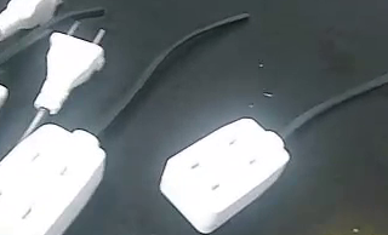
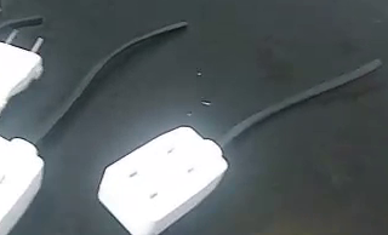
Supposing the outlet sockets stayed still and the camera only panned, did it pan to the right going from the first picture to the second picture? yes
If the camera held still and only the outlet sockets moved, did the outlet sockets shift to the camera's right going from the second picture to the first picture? yes
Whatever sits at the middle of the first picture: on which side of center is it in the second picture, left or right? left
